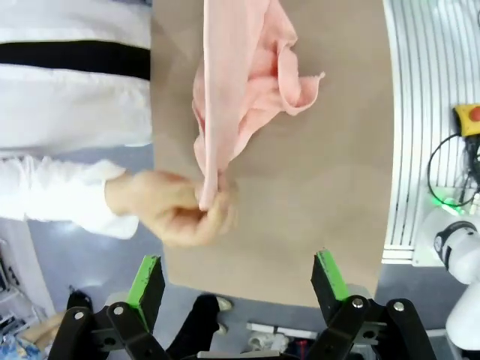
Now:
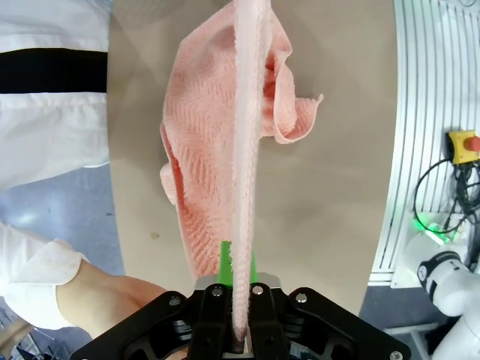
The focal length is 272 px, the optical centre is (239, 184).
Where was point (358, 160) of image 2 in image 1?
[363, 126]
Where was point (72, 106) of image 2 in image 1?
[123, 87]
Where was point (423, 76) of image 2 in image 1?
[425, 59]
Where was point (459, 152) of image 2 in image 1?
[465, 124]
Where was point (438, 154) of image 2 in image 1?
[447, 129]
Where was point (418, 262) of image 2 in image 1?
[435, 234]
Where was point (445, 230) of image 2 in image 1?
[461, 203]
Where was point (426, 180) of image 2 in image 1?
[438, 155]
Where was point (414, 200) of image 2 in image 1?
[428, 176]
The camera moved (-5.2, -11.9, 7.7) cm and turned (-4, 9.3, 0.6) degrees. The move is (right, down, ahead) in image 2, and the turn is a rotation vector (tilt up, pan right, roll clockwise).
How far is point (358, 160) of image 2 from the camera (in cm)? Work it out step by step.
In image 1: (363, 126)
Lens distortion: too large to triangulate
Depth by eye ≈ 48.7 cm
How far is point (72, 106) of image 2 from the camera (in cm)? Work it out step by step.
In image 1: (123, 87)
Lens distortion: too large to triangulate
Depth by eye ≈ 43.8 cm
